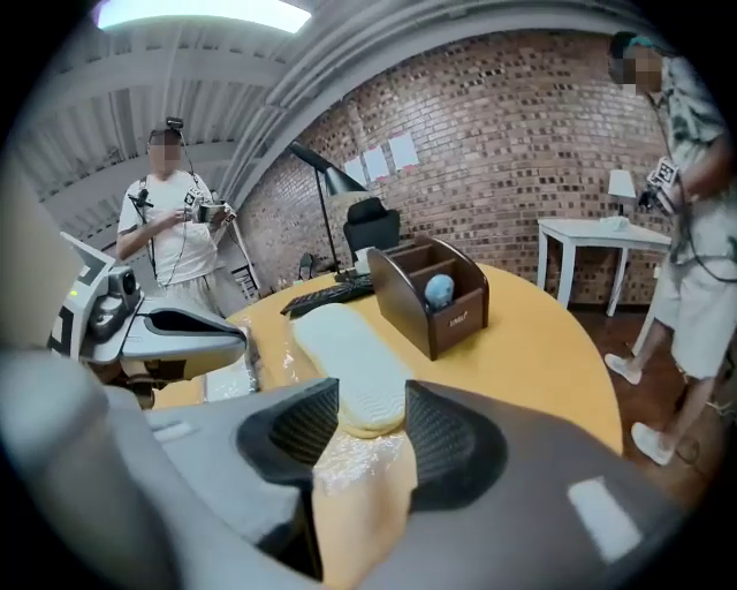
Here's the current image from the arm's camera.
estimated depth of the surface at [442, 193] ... 1.26m
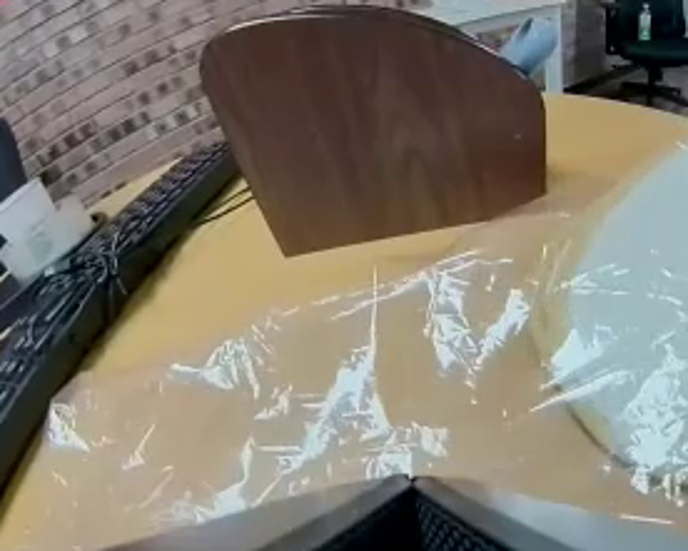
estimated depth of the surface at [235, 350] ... 0.18m
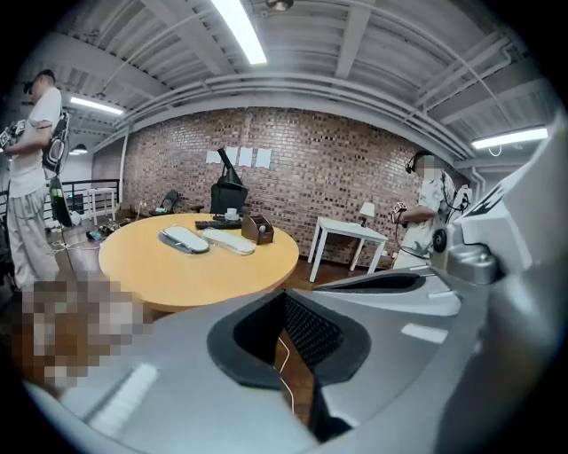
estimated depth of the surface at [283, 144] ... 1.83m
